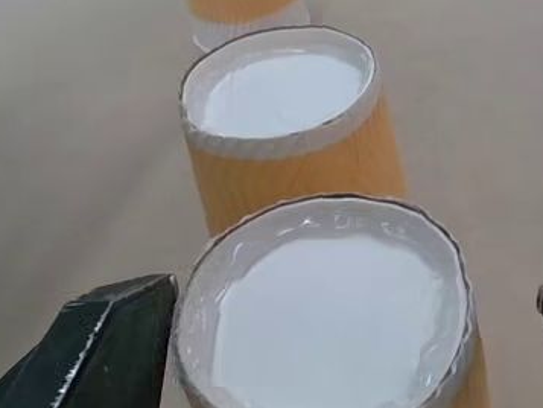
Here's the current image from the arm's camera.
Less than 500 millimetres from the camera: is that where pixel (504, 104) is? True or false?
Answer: True
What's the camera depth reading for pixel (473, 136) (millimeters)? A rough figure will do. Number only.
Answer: 244
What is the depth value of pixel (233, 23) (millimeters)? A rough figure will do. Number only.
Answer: 321
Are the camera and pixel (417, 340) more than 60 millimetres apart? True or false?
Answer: True
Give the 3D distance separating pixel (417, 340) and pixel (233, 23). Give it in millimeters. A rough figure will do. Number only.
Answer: 262
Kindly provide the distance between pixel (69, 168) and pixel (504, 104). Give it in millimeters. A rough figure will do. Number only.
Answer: 197
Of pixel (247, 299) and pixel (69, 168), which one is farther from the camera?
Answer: pixel (69, 168)
